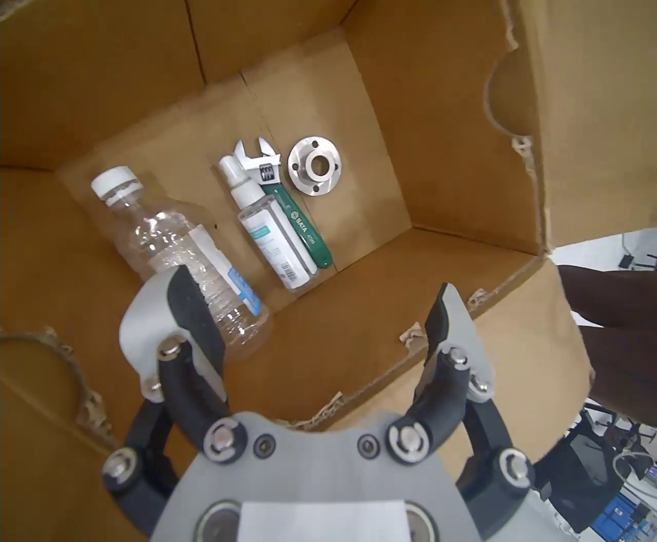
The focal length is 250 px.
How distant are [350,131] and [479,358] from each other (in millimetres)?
252

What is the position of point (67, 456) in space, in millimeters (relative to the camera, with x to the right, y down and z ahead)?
(-103, 75, 89)

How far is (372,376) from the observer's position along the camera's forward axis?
0.157 metres

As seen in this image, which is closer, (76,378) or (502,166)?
(76,378)

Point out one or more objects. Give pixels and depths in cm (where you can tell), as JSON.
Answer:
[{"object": "small spray bottle", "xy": [268, 231], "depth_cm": 22.3}, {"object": "metal flange", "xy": [315, 166], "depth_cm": 24.9}, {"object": "clear plastic bottle", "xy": [169, 242]}, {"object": "green-handled wrench", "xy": [302, 231], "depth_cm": 25.2}]

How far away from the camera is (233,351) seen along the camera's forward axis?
22.2 centimetres

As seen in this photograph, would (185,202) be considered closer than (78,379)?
No

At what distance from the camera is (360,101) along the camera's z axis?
252mm

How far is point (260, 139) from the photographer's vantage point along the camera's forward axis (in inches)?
8.92

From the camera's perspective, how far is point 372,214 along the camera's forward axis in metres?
0.291

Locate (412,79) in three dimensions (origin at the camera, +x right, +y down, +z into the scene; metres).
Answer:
(0.077, -0.159, 0.193)

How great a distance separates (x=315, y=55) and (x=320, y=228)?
0.168 m

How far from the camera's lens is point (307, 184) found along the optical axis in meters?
0.249

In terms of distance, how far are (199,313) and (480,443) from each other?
0.367 ft

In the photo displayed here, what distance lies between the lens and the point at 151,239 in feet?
0.594

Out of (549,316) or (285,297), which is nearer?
(549,316)

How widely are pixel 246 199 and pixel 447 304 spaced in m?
0.186

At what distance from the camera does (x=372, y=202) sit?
288 millimetres
